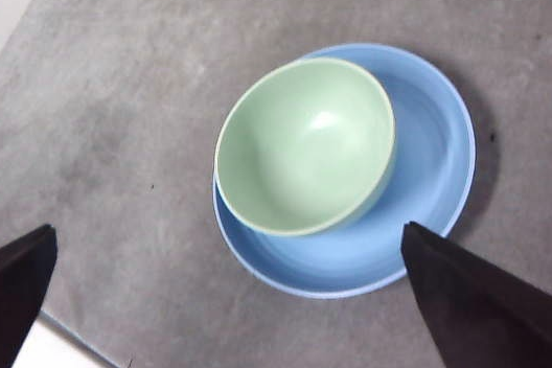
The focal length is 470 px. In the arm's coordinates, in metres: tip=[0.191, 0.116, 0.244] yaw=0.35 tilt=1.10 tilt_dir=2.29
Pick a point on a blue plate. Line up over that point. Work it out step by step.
Blue plate: at (353, 259)
Going straight down, the gripper lands at: (451, 361)
Offset right in the image ≈ -0.045 m
Offset up in the image ≈ 0.065 m
Image right, in the arm's axes = (cos(yaw), sin(yaw)) = (cos(0.35), sin(0.35)) = (0.939, 0.343)
Image up, in the arm's axes = (-sin(yaw), cos(yaw)) = (-0.343, 0.939)
Move = offset right × image right + offset up × image up = -0.045 × (0.939, 0.343) + 0.065 × (-0.343, 0.939) = (-0.065, 0.046) m
New position = tip + move = (0.191, 0.116) + (-0.065, 0.046) = (0.126, 0.162) m
Length of the move = √((-0.065)² + 0.046²) = 0.080 m
Lined up before moving (within 0.02 m)? 0.080 ≥ 0.02, so no
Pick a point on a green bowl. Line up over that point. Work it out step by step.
Green bowl: at (302, 162)
Going straight down, the gripper lands at: (451, 361)
Offset right in the image ≈ -0.074 m
Offset up in the image ≈ 0.150 m
Image right, in the arm's axes = (cos(yaw), sin(yaw)) = (cos(0.35), sin(0.35)) = (0.939, 0.343)
Image up, in the arm's axes = (-sin(yaw), cos(yaw)) = (-0.343, 0.939)
Move = offset right × image right + offset up × image up = -0.074 × (0.939, 0.343) + 0.150 × (-0.343, 0.939) = (-0.121, 0.115) m
New position = tip + move = (0.191, 0.116) + (-0.121, 0.115) = (0.070, 0.231) m
Length of the move = √((-0.121)² + 0.115²) = 0.167 m
Lined up before moving (within 0.02 m)? 0.167 ≥ 0.02, so no
